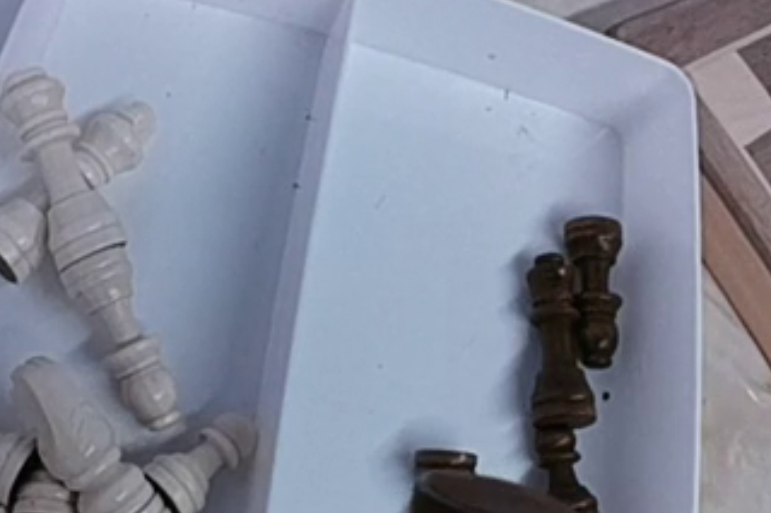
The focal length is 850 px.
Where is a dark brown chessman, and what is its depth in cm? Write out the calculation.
Pixel: (591, 237)
Edges: (593, 217), (593, 367)
Size in pixels = 367 − 217 = 150 px
Real size ≈ 4.2 cm
Depth = focal length × real size ÷ size in pixels = 850 × 4.2 ÷ 150 = 23.8 cm
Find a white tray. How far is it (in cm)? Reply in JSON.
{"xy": [384, 133], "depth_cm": 23.5}
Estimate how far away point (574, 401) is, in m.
0.218
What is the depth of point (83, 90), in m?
0.208
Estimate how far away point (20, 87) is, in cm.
17.5
